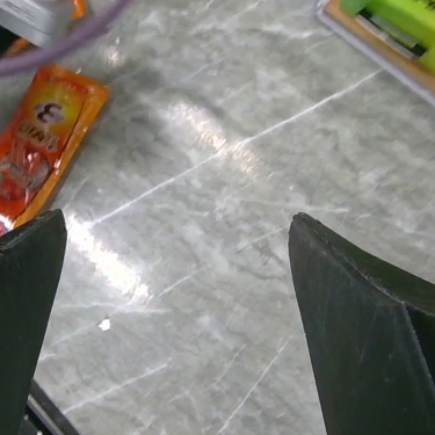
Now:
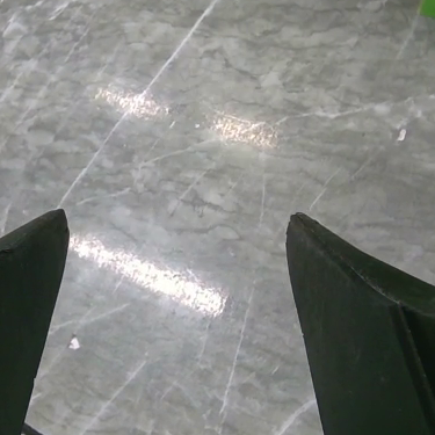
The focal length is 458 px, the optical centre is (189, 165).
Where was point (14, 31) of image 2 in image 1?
[151, 26]
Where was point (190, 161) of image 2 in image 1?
[272, 214]
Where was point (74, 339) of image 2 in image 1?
[107, 320]
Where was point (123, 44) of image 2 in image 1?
[250, 87]
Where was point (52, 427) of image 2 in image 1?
[56, 388]
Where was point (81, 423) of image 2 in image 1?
[85, 395]
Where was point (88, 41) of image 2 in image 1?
[219, 69]
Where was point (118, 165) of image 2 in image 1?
[206, 189]
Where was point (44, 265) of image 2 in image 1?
on the gripper
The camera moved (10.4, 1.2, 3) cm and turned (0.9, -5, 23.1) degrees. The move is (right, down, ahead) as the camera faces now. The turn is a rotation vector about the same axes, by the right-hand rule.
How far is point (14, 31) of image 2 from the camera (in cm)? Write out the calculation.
Same point in image 1: (151, 26)
Lens distortion: small
With the camera's turn undone = (151, 26) rotated by (-0.9, 5, -23.1) degrees = (141, 53)
Shift in x = 141 - 14 = 127 px
Pixels from centre = 141 - 189 = -48 px
Depth = (focal length * move right - pixels from centre * move ahead) / shift = (458 * 10.4 - (-48) * 3) / 127 = (4763.2 - (-144)) / 127 = 4907.2 / 127 = 38.6 cm
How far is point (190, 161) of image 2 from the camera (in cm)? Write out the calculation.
Same point in image 1: (272, 214)
Lens distortion: small
With the camera's turn undone = (272, 214) rotated by (-0.9, 5, -23.1) degrees = (328, 177)
Shift in x = 328 - 190 = 138 px
Pixels from centre = 328 - 189 = 139 px
Depth = (focal length * move right - pixels from centre * move ahead) / shift = (458 * 10.4 - 139 * 3) / 138 = (4763.2 - 417) / 138 = 4346.2 / 138 = 31.5 cm
